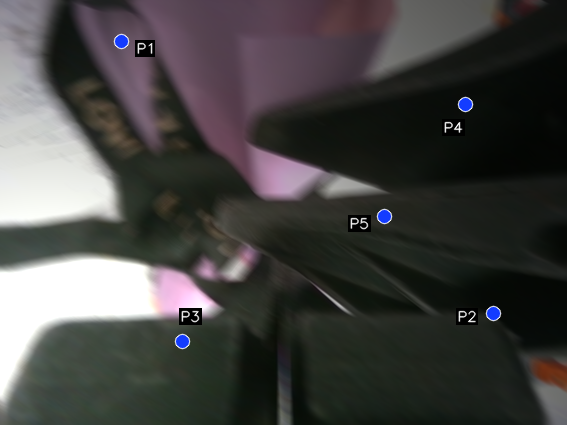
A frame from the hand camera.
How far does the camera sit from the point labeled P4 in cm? 9.4 centimeters.
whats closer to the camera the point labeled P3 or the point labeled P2 The point labeled P3.
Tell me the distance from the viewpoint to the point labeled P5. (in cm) 7.6 centimeters.
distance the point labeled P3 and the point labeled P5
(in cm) 5.5 centimeters.
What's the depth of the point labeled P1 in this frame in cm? 16.8 centimeters.
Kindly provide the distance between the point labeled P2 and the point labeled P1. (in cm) 18.9 centimeters.
